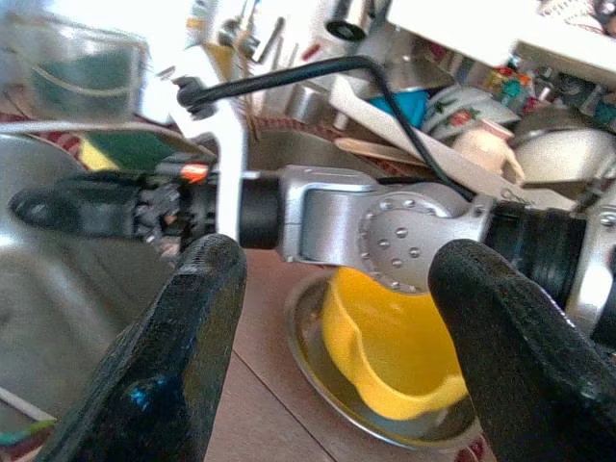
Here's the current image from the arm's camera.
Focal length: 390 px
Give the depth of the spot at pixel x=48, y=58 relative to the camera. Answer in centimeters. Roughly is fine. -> 35 cm
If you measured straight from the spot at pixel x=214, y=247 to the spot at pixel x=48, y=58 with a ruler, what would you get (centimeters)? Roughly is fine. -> 37 cm
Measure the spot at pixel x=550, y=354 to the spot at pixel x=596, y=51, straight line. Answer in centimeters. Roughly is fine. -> 62 cm
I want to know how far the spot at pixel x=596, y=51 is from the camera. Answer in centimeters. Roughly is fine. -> 51 cm
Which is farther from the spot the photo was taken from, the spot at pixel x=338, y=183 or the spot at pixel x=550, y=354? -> the spot at pixel x=338, y=183
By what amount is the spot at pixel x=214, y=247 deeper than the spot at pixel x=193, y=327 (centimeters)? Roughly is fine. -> 3 cm
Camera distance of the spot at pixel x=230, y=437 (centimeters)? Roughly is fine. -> 20 cm
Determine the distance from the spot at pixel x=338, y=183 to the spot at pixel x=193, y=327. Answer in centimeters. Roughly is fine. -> 16 cm
